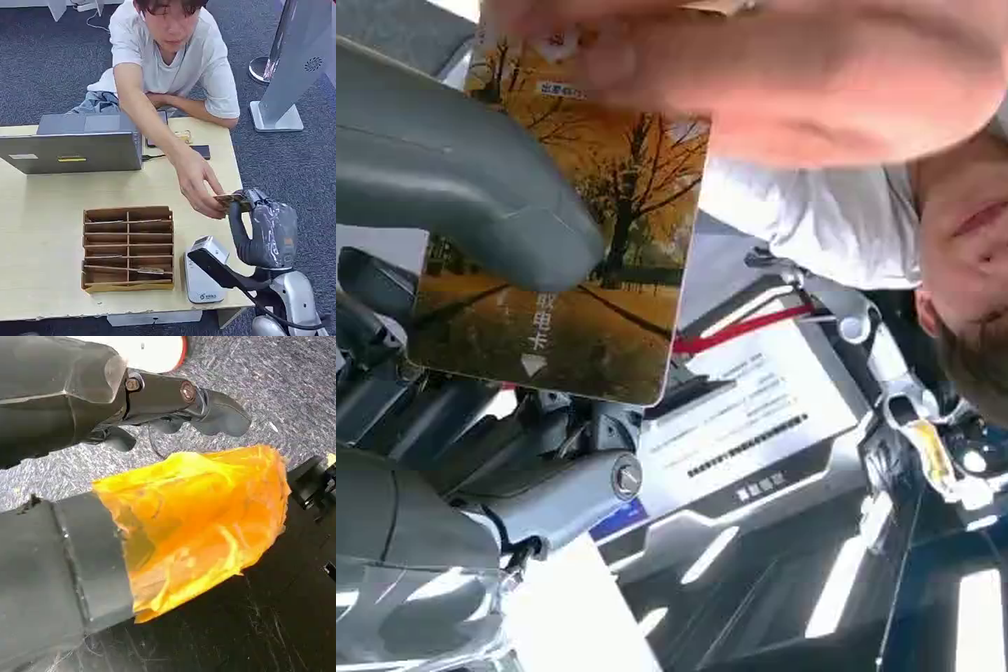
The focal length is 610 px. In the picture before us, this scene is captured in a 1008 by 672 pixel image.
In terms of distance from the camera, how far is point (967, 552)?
3701mm

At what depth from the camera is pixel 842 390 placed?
233.38 inches

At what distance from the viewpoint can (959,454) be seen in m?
2.009

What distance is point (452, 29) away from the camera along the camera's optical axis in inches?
52.15

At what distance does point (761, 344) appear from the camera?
5784mm

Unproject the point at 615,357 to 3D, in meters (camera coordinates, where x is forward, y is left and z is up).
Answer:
(0.121, 0.012, -0.004)

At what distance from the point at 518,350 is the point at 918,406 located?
1.842 metres

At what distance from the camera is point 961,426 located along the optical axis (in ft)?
6.541

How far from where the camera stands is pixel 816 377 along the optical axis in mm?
5865

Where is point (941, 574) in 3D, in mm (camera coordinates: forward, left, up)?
(3605, -1491, -1341)

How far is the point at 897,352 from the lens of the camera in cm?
179.8

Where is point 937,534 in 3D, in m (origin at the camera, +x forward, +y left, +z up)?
(3.982, -1.620, -1.229)

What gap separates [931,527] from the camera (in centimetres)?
404.9

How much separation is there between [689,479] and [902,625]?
2461 millimetres
